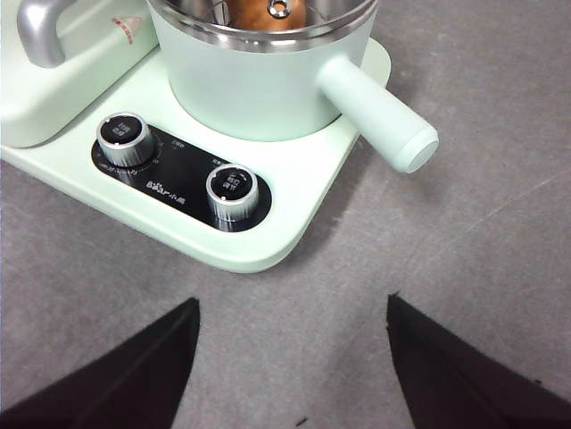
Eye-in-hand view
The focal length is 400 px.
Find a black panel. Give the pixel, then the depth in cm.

x=183, y=183, 27.5 cm

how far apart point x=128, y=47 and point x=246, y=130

11.7 cm

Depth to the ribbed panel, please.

The camera can't see the ribbed panel from here.

